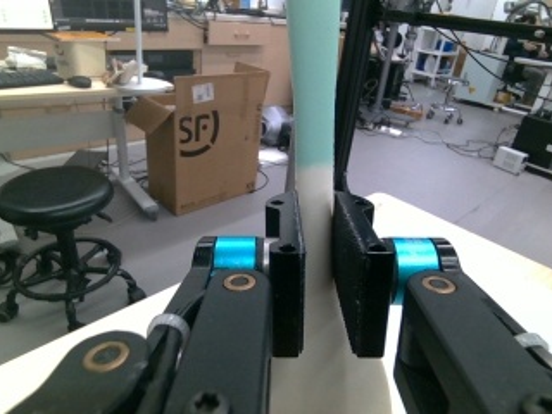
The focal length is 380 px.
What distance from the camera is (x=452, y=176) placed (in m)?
2.852

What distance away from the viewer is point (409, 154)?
321.0 cm

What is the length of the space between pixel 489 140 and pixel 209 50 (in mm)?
2925

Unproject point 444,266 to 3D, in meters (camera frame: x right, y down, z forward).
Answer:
(0.034, 0.012, 0.075)

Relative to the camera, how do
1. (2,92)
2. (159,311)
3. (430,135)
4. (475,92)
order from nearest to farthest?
(159,311), (2,92), (430,135), (475,92)

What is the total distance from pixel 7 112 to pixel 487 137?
4122 mm

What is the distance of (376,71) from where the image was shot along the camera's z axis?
13.969 ft

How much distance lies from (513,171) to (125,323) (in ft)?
11.108

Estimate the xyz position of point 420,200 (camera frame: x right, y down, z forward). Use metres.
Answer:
(0.931, -0.039, 2.409)

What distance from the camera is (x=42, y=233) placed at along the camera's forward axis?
1.592 metres

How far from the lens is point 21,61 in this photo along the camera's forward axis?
1.537 metres

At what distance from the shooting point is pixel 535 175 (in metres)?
3.067

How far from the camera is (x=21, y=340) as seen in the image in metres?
1.171

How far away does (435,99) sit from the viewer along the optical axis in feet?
15.974

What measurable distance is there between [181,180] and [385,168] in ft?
5.430

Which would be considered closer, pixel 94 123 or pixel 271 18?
pixel 94 123

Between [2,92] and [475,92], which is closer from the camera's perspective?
[2,92]
